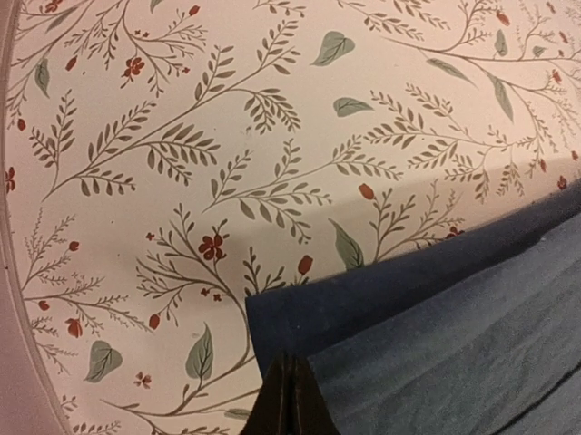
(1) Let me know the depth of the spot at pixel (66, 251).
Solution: about 14.2 centimetres
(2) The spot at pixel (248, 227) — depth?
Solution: about 15.3 centimetres
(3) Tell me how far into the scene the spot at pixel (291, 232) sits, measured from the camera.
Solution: about 15.5 centimetres
